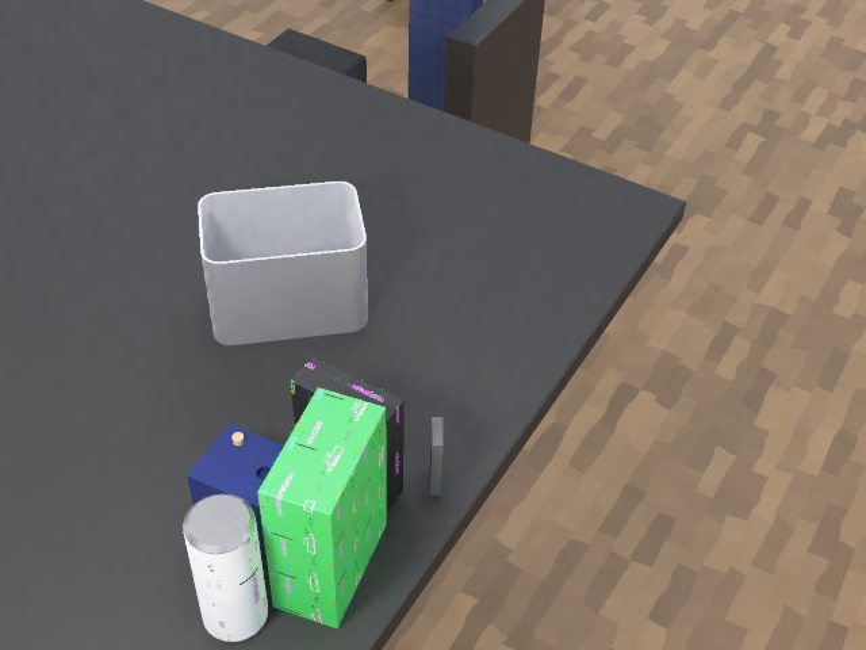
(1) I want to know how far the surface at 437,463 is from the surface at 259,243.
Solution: 13.5 in
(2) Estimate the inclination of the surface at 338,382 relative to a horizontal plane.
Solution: 0 degrees
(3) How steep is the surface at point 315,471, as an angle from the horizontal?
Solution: 0 degrees
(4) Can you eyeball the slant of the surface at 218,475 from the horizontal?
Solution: 0 degrees
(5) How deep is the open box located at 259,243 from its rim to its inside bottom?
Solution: 4.3 in
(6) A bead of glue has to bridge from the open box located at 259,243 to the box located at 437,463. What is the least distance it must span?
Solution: 7.4 in
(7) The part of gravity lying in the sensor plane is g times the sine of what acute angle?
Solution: 45 degrees
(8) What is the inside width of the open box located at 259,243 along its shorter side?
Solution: 4.0 in
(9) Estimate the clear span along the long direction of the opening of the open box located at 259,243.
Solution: 6.0 in
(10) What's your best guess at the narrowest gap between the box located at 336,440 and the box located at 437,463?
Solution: 2.0 in
